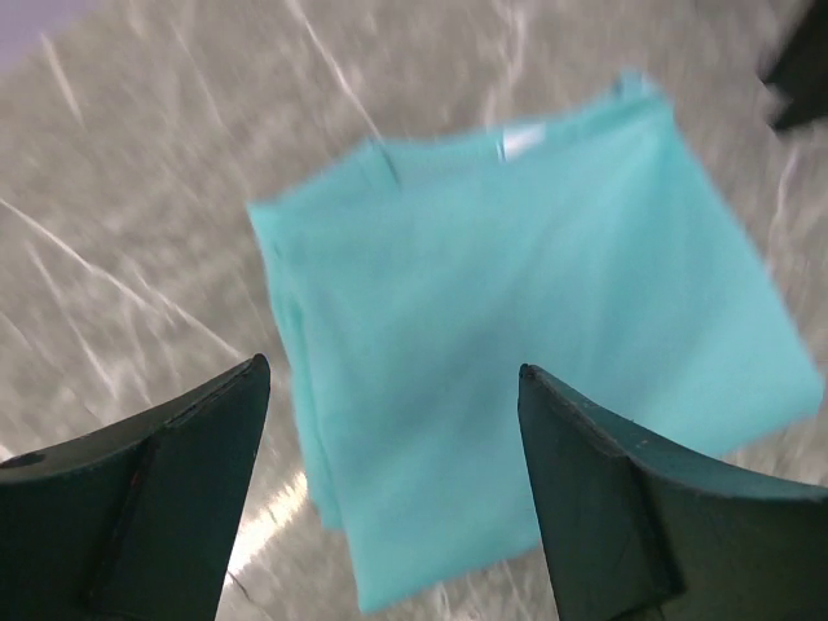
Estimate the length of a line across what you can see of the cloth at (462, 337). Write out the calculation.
Actual size ≈ 25.9 cm
Endpoints: (296, 417), (728, 211)
Size in pixels = √((728 − 296)² + (417 − 211)²) = 479 px
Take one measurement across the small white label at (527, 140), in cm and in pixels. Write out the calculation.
Actual size ≈ 2.5 cm
Endpoints: (502, 146), (544, 137)
Size in pixels = √((544 − 502)² + (146 − 137)²) = 43 px
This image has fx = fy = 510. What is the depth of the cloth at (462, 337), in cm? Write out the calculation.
Distance from the camera = focal length × actual size ÷ size in pixels = 510 × 25.9 ÷ 479 = 27.6 cm
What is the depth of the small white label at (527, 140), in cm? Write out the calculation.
Distance from the camera = focal length × actual size ÷ size in pixels = 510 × 2.5 ÷ 43 = 29.7 cm
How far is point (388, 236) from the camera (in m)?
0.282
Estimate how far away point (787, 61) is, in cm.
19.9
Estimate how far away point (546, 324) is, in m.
0.266
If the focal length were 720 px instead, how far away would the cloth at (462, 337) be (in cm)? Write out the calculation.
Distance from the camera = focal length × actual size ÷ size in pixels = 720 × 25.9 ÷ 479 = 38.9 cm
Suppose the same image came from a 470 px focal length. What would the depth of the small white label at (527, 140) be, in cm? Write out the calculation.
Distance from the camera = focal length × actual size ÷ size in pixels = 470 × 2.5 ÷ 43 = 27.3 cm
